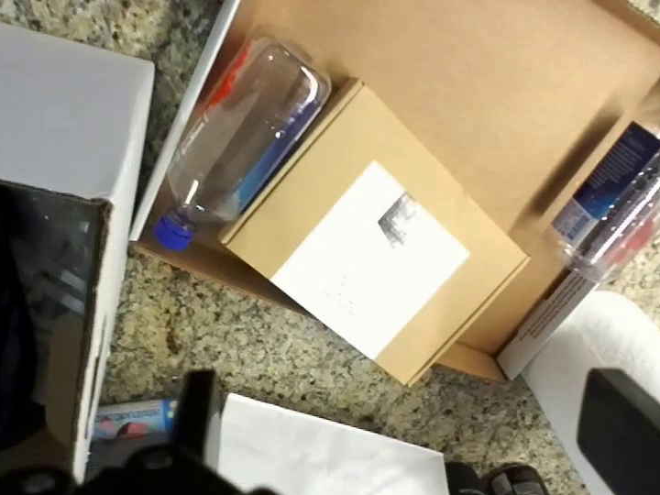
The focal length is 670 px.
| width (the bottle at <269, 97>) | 2.7 inches |
